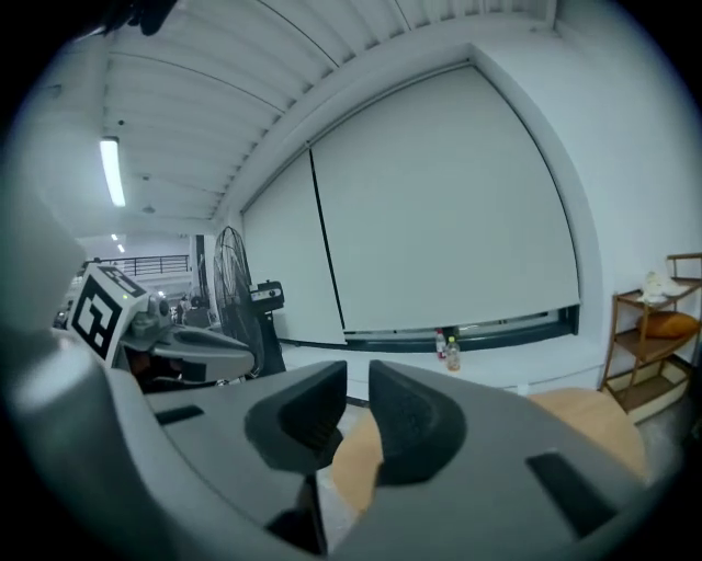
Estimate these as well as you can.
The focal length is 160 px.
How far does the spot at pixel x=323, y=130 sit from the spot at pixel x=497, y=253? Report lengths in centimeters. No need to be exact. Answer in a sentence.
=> In the real scene, the spot at pixel x=497, y=253 and the spot at pixel x=323, y=130 are separated by 190 cm, point to point.
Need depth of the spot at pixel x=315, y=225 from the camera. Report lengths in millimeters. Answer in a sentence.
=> The distance between the lens and the spot at pixel x=315, y=225 is 1502 mm.
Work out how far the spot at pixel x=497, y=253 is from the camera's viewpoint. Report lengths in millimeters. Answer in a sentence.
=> The spot at pixel x=497, y=253 appears at a camera distance of 803 mm.
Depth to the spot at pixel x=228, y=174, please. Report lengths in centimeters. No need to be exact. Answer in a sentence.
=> Along the camera's viewing axis, the spot at pixel x=228, y=174 is 188 cm out.
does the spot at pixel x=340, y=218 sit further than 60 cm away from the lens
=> yes
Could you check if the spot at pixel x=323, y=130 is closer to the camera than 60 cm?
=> no
